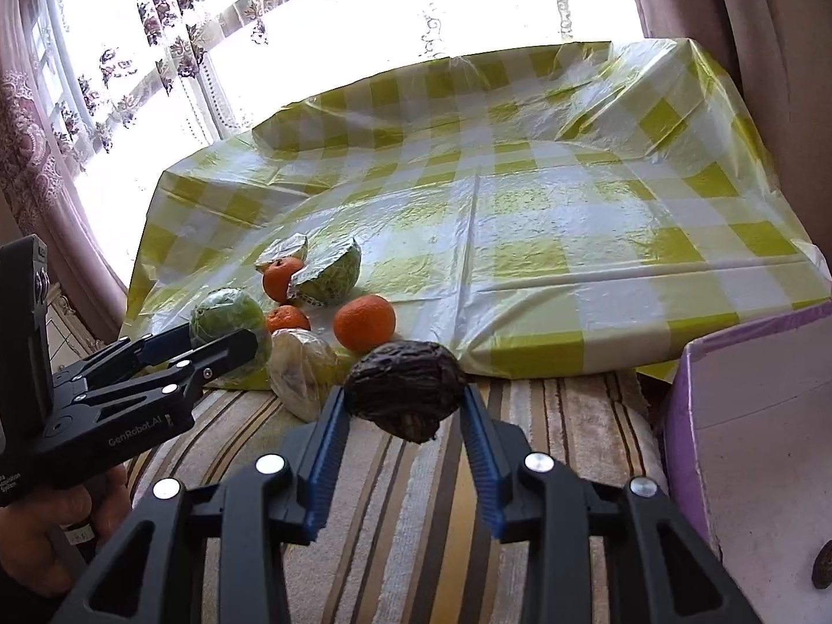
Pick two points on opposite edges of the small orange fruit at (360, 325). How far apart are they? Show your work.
Physical size ≈ 4.1 cm
Edges: (337, 338), (392, 308)
Size in pixels = √((392 − 337)² + (338 − 308)²) = 63 px
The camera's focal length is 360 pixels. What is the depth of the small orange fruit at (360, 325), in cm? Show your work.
Depth = focal length × physical size / size in pixels = 360 × 4.1 / 63 = 23.4 cm
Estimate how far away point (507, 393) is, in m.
0.201
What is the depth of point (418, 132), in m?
0.630
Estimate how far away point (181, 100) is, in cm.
66.9
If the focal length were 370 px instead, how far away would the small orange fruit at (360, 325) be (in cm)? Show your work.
Depth = focal length × physical size / size in pixels = 370 × 4.1 / 63 = 24.1 cm
